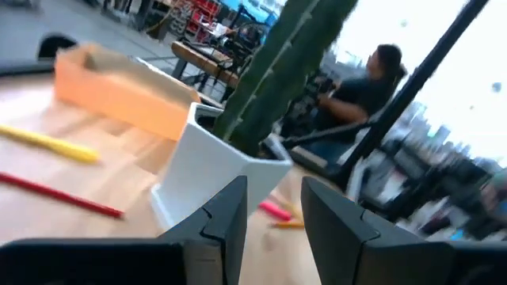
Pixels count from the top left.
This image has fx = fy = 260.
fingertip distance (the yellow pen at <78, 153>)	33.1 centimeters
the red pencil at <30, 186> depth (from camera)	26.1 centimeters
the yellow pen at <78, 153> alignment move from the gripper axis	24.4 centimeters to the left, then 6.9 centimeters down
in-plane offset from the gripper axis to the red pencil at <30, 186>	24.2 centimeters to the left, then 7.4 centimeters down
